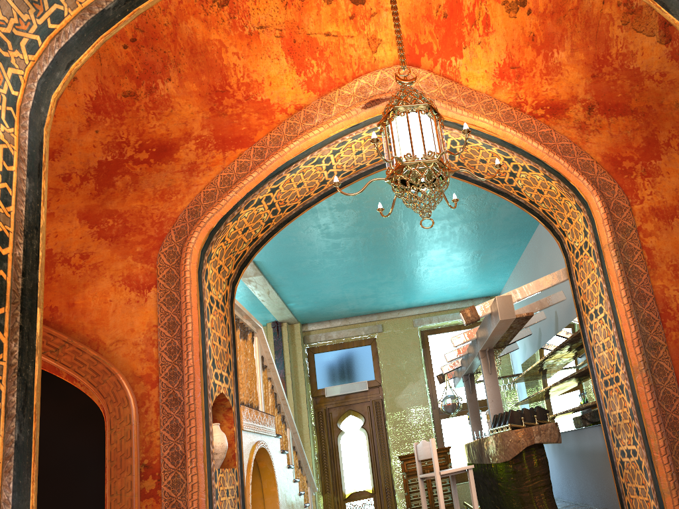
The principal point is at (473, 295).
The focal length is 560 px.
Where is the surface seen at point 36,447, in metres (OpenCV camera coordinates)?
(-1.85, 0.64, 2.39)

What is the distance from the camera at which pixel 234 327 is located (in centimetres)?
573

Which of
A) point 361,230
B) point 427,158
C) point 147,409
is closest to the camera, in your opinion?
point 427,158

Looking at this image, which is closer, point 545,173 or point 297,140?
point 297,140

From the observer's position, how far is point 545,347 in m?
9.64

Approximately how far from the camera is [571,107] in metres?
5.64

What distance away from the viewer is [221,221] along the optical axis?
16.4ft

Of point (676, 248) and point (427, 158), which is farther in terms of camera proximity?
point (676, 248)

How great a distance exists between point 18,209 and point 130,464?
97.8 inches

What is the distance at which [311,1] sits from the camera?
16.2 feet

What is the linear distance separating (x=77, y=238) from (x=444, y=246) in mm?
5494

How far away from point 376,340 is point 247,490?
23.8 ft

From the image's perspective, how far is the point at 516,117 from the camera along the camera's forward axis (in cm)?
551

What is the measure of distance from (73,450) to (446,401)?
17.3ft

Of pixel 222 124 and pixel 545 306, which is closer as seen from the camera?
pixel 222 124

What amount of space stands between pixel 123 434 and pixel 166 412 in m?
0.32

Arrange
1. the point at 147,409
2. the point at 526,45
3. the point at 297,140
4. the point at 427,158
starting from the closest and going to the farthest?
the point at 427,158, the point at 147,409, the point at 297,140, the point at 526,45

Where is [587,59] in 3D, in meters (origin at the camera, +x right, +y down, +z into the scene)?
(1.08, -2.36, 5.66)

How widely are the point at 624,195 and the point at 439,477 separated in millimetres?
3587

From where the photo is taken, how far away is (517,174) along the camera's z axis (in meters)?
5.95

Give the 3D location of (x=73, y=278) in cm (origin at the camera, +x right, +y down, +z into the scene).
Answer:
(-329, -13, 461)

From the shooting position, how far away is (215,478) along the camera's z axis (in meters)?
4.57

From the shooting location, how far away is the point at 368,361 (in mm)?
12592
